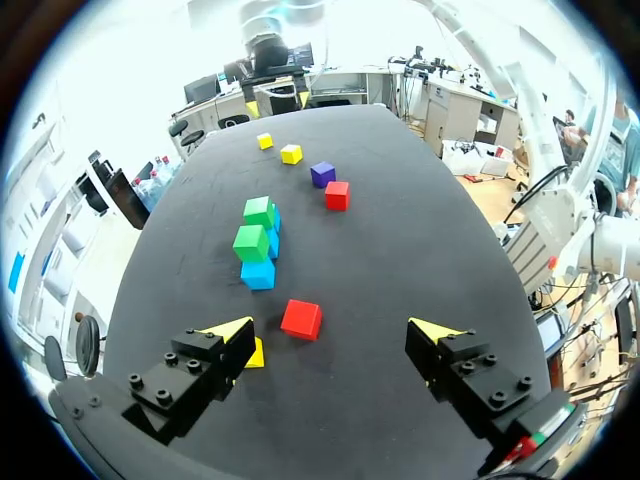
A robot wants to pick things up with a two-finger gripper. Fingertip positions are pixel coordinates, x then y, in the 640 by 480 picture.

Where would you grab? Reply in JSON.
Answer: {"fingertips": [[280, 317], [329, 328]]}

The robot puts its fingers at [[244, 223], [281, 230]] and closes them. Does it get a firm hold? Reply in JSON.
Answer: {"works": true}

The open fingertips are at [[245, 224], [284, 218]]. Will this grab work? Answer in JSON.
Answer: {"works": true}

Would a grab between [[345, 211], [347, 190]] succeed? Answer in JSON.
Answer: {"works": true}

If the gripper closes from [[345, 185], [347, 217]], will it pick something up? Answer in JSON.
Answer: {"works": true}

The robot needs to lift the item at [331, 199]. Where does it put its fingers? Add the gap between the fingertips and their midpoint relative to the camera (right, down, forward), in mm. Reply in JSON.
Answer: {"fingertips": [[321, 199], [355, 200]], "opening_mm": 52, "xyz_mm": [12, -67, 313]}

